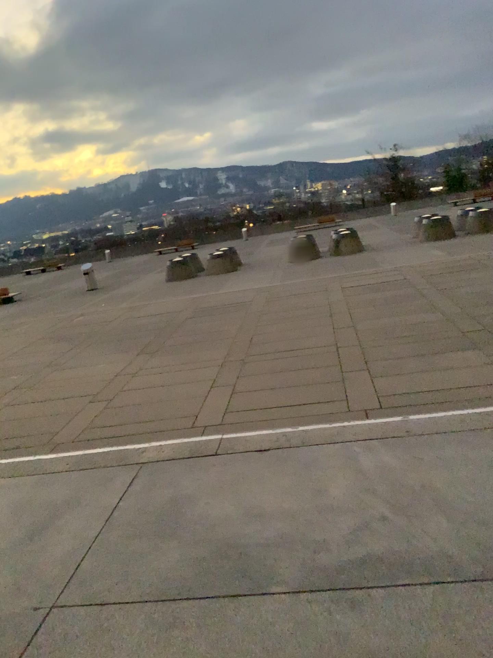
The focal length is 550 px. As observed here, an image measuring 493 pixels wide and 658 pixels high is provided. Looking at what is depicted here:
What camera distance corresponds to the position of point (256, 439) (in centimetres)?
389

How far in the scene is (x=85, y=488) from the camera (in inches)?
139

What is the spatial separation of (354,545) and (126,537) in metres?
1.20

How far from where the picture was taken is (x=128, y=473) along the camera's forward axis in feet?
12.0

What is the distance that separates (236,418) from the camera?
4520 millimetres

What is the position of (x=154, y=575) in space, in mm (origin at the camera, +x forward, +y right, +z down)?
(2547, -426, 1184)

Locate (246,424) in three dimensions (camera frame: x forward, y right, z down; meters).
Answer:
(4.41, 0.01, 0.82)

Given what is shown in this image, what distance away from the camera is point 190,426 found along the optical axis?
178 inches

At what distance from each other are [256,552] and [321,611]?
491 millimetres

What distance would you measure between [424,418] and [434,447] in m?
0.31

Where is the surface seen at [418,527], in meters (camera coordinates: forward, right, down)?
(2.57, 0.81, 0.96)

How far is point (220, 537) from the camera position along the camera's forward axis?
276 centimetres

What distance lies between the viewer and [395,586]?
222 cm

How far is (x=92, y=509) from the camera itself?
3.25 metres

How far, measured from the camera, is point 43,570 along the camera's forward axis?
2725mm

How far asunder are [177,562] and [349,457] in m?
1.28
